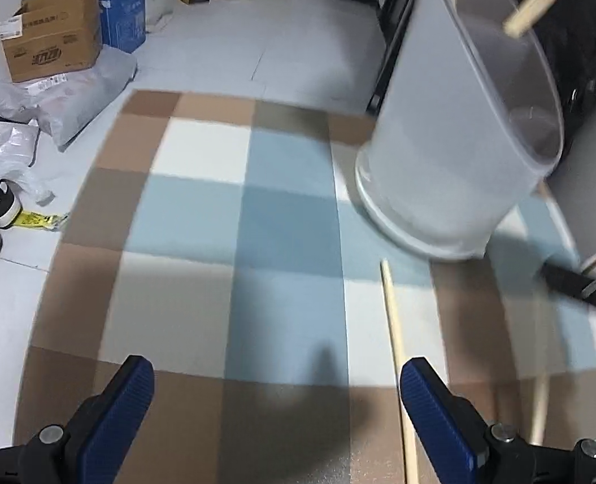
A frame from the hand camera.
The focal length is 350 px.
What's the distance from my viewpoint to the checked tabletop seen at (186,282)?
17.6 cm
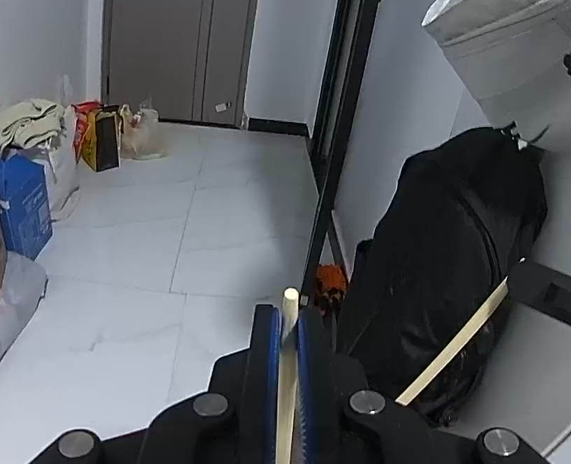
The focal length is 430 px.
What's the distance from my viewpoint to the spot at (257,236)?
156.6 cm
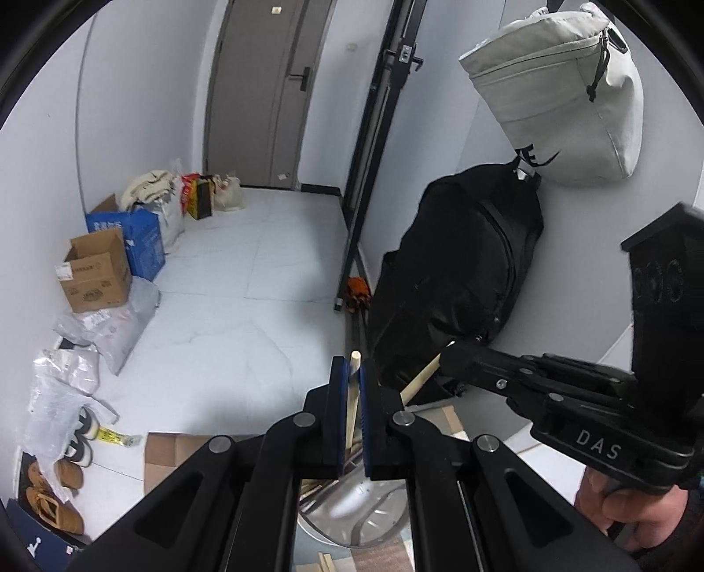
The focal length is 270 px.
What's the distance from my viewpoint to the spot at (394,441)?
6.6 cm
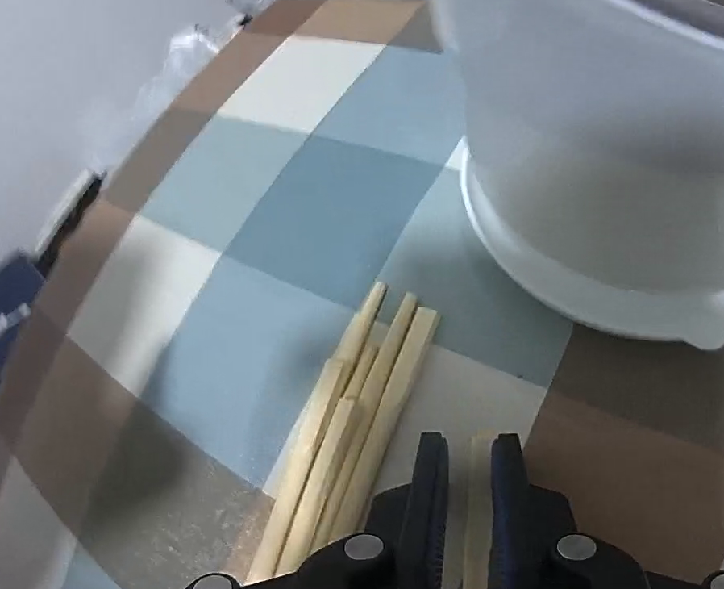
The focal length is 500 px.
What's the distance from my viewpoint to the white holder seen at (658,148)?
6.1 cm
